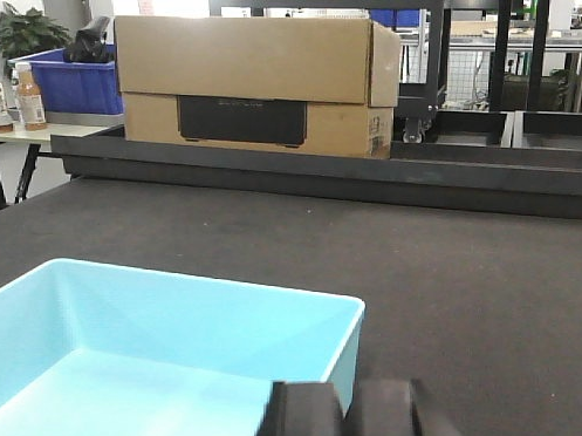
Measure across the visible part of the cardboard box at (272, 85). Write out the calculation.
Real span ≈ 50.6 cm
Edge pixels: (119, 81), (397, 89)
Apparent span = √((397 - 119)² + (89 - 81)²) = 278 px
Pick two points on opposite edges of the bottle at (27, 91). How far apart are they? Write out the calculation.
Real span ≈ 18.7 cm
Edge pixels: (22, 63), (35, 129)
Apparent span = √((35 - 22)² + (129 - 63)²) = 67 px
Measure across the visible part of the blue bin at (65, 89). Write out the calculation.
Real span ≈ 14.3 cm
Edge pixels: (65, 111), (67, 62)
Apparent span = √((67 - 65)² + (111 - 62)²) = 49 px
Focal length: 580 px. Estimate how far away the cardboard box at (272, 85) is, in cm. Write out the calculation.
Depth = focal length × real span / apparent span = 580 × 50.6 / 278 = 105.6 cm
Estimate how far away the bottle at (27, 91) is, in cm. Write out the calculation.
Depth = focal length × real span / apparent span = 580 × 18.7 / 67 = 161.9 cm
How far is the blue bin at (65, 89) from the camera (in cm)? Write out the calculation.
Depth = focal length × real span / apparent span = 580 × 14.3 / 49 = 169.3 cm
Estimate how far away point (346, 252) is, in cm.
81.7
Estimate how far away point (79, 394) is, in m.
0.534
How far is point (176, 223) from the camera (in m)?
0.927
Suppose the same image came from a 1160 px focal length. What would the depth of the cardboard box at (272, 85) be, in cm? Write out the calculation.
Depth = focal length × real span / apparent span = 1160 × 50.6 / 278 = 211.1 cm
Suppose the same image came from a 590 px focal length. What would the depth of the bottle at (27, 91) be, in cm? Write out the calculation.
Depth = focal length × real span / apparent span = 590 × 18.7 / 67 = 164.7 cm
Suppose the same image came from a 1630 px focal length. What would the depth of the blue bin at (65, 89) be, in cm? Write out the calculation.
Depth = focal length × real span / apparent span = 1630 × 14.3 / 49 = 475.7 cm
